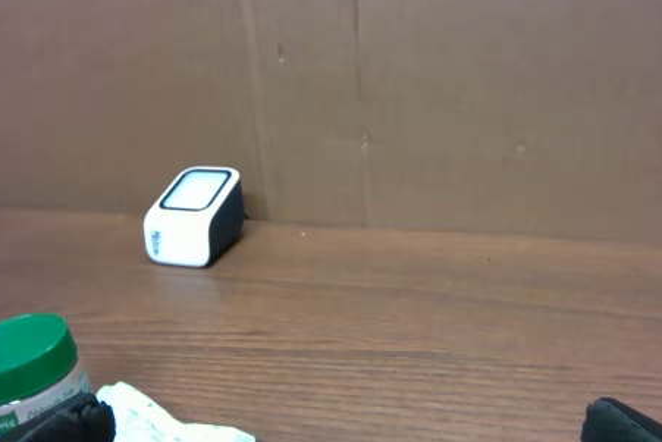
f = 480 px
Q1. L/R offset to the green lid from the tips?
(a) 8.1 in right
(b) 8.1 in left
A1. b

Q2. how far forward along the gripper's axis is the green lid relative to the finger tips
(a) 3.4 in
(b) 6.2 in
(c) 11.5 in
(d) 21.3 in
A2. b

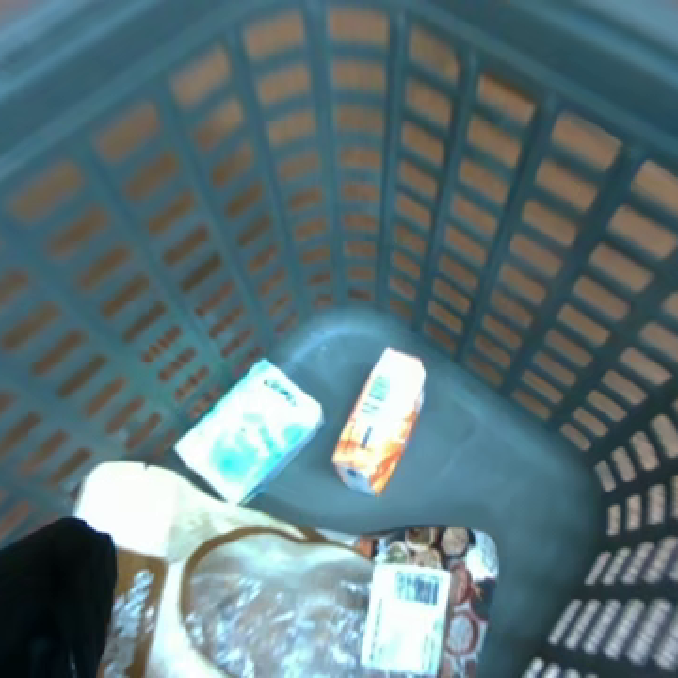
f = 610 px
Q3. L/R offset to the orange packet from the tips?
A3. 0.3 in left

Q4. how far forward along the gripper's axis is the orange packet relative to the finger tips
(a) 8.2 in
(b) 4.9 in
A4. a

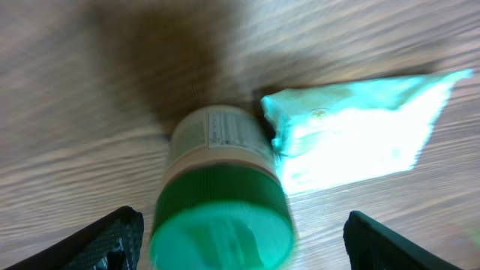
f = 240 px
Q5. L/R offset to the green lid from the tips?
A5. 0.2 in left

